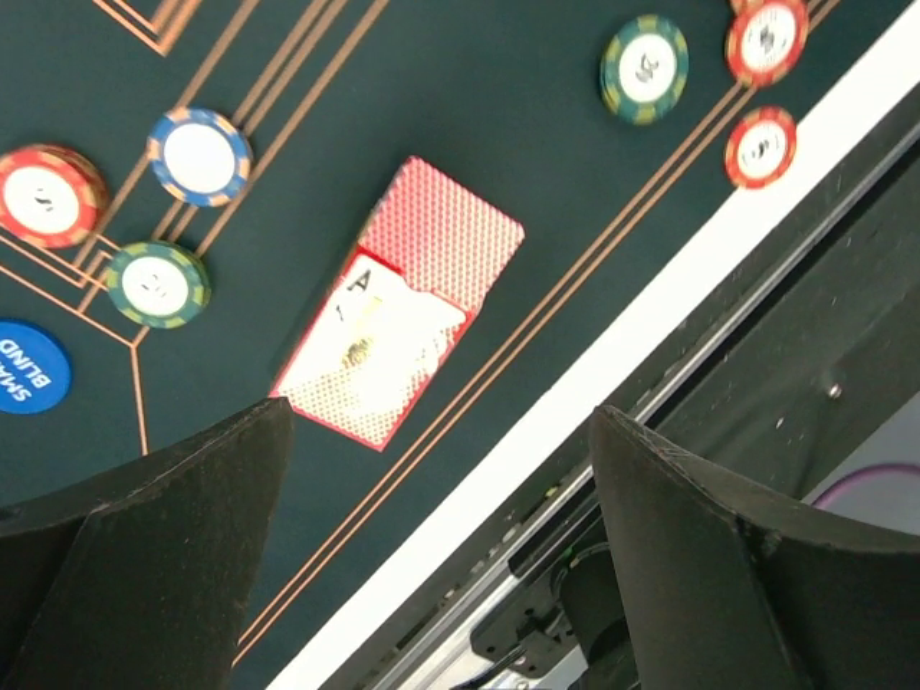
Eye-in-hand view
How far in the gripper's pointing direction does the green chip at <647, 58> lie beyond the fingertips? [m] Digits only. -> 0.180
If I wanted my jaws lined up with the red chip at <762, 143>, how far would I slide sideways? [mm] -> 157 right
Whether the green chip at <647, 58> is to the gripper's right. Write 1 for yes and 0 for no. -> 1
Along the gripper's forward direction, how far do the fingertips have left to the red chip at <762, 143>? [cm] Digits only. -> 18.3
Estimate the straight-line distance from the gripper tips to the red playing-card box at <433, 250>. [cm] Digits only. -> 13.1
